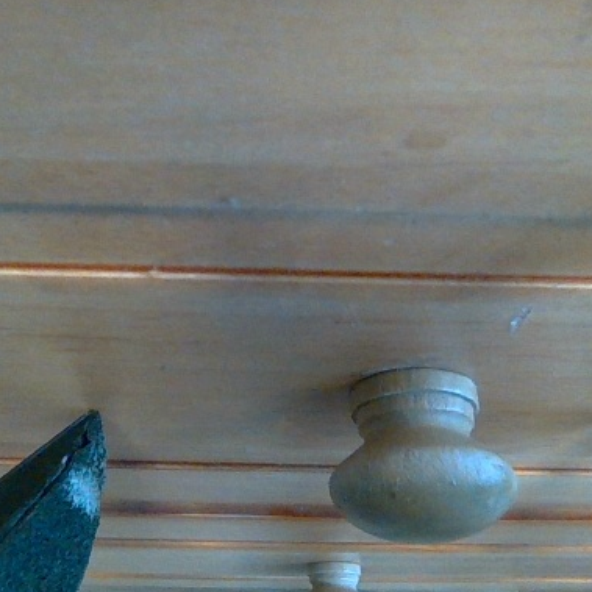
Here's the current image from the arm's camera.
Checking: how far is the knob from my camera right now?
Approximately 3.0 inches.
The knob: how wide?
Somewhere near 0.8 inches.
